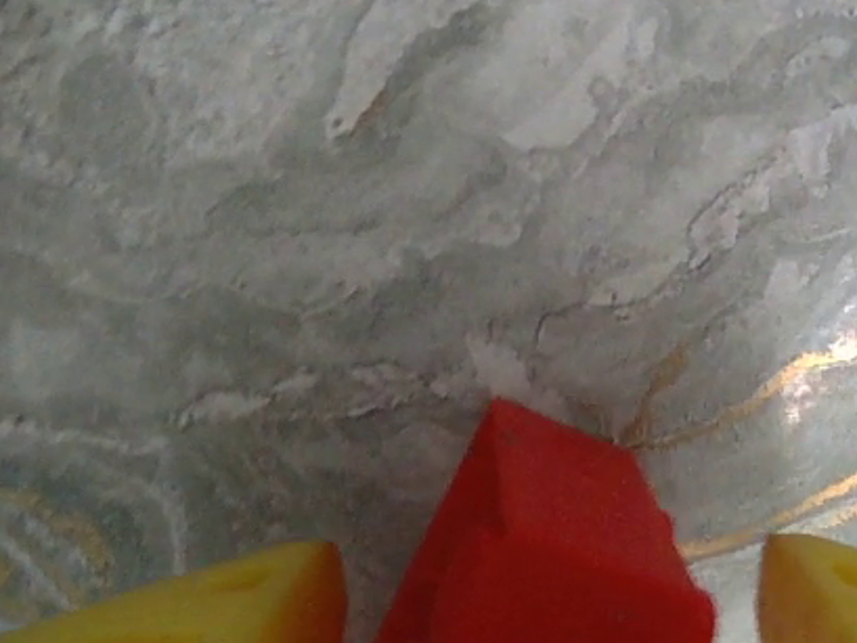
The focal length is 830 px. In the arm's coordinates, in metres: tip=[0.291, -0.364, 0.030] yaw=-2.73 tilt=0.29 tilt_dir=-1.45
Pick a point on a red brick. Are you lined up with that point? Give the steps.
Red brick: pixel (535, 589)
Going straight down, the gripper lands at: (547, 584)
Error right in the image ≈ -0.003 m
Error up in the image ≈ 0.013 m
Image right, in the arm's axes = (cos(yaw), sin(yaw)) = (cos(-2.73), sin(-2.73)) = (-0.916, -0.400)
Image up, in the arm's axes = (-sin(yaw), cos(yaw)) = (0.400, -0.916)
Move = error right * image right + error up * image up = -0.003 * (-0.916, -0.400) + 0.013 * (0.400, -0.916) = (0.008, -0.011) m
Target = tip + move = (0.291, -0.364) + (0.008, -0.011) = (0.299, -0.375) m
Length of the move = sqrt(0.008^2 + (-0.011)^2) = 0.014 m
Lined up (within 0.02 m)? 0.014 < 0.02, so yes
